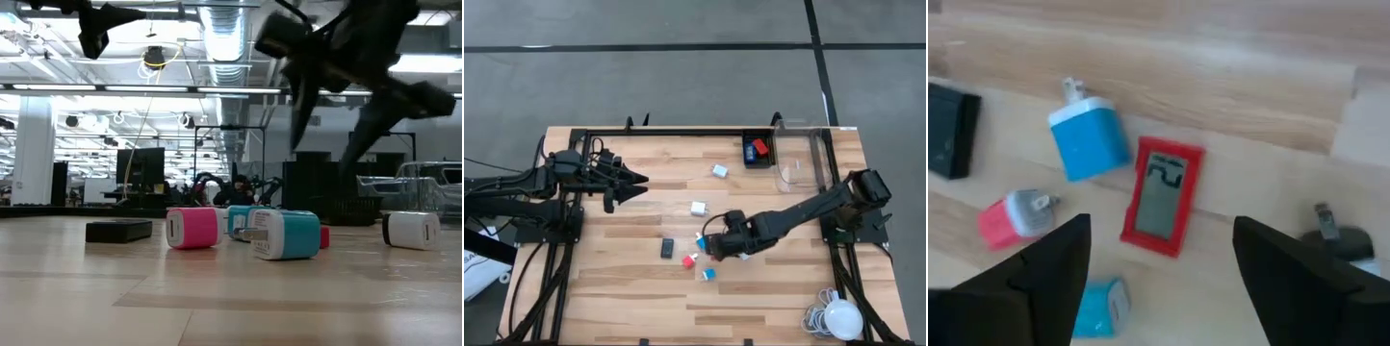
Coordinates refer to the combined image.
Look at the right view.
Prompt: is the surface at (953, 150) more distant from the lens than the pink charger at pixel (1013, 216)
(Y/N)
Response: Y

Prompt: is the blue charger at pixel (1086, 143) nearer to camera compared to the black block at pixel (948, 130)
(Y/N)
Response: Y

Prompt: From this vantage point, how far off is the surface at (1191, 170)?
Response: 16.7 cm

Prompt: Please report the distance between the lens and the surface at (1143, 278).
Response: 19.7 cm

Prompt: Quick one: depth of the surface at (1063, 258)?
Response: 7.5 cm

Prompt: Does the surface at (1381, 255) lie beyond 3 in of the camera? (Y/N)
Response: Y

